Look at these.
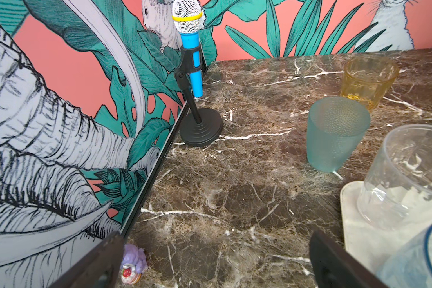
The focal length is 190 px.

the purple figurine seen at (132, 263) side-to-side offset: 4.9 inches left
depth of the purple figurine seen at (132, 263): 11.6 inches
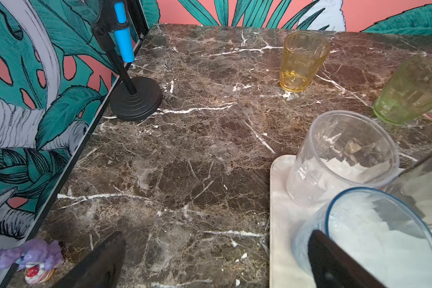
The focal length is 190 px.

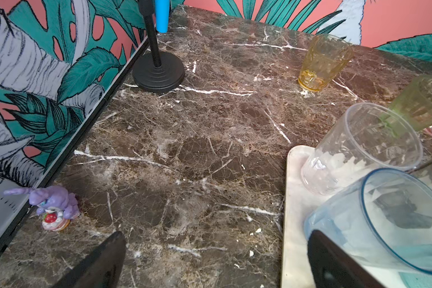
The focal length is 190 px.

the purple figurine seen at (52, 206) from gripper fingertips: 9.8 inches
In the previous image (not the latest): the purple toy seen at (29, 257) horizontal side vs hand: Left
